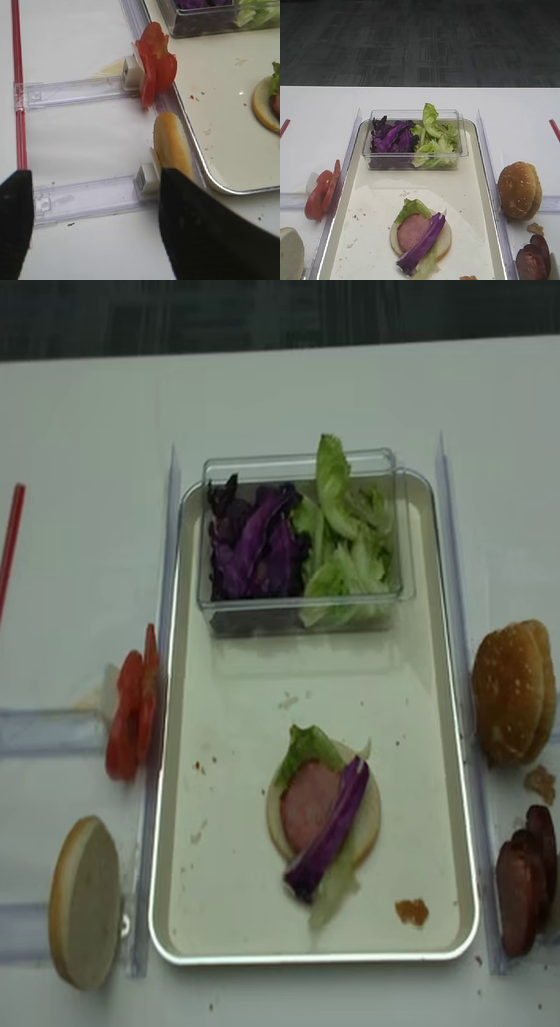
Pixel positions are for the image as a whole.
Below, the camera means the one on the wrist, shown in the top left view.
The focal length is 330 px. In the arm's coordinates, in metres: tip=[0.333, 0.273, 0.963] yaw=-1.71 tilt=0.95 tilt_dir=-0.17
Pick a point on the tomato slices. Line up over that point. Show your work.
Tomato slices: at (156, 71)
Spot straight below the gripper: (86, 272)
Offset right in the picture ≈ 0.067 m
Offset up in the picture ≈ 0.173 m
Picture right, in the arm's axes = (cos(yaw), sin(yaw)) = (cos(-1.71), sin(-1.71)) = (-0.139, -0.990)
Picture up, in the arm's axes = (-sin(yaw), cos(yaw)) = (0.990, -0.139)
Move = offset right × picture right + offset up × picture up = 0.067 × (-0.139, -0.990) + 0.173 × (0.990, -0.139) = (0.162, -0.090) m
Target = tip + move = (0.333, 0.273) + (0.162, -0.090) = (0.495, 0.183) m
Distance to move = √(0.162² + (-0.090)²) = 0.185 m
Lined up before the move (within 0.02 m)? 0.185 ≥ 0.02, so no
